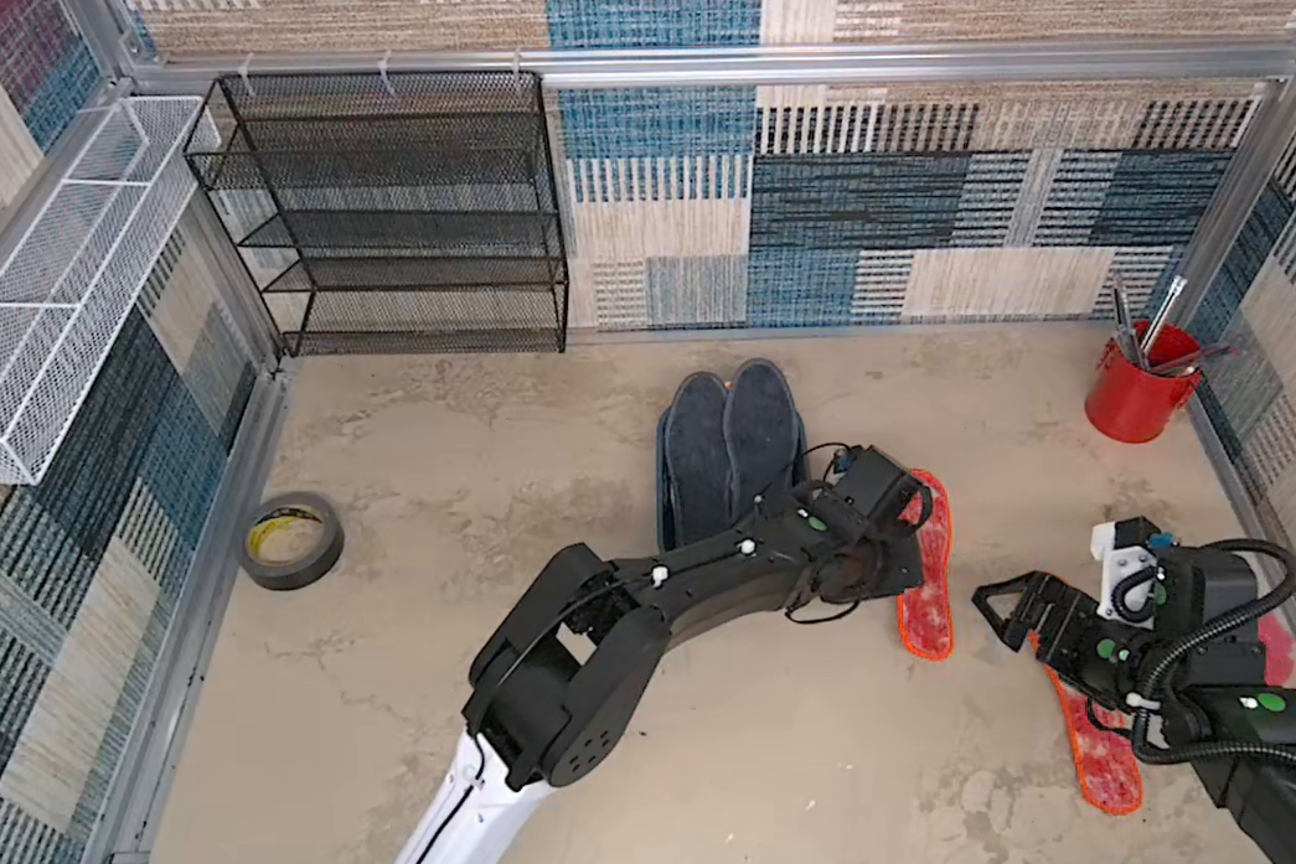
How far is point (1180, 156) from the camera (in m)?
1.08
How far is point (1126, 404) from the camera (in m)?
1.10
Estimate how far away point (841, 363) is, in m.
1.21
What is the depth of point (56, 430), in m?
0.70
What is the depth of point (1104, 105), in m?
1.02
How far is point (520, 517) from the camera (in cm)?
106.1
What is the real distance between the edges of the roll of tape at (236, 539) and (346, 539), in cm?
11.9
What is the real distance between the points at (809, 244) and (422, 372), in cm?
51.4
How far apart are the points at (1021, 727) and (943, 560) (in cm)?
18.5
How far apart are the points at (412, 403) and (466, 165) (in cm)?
30.0
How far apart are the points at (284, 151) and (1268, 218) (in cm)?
110.5
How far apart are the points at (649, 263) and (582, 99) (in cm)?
24.1
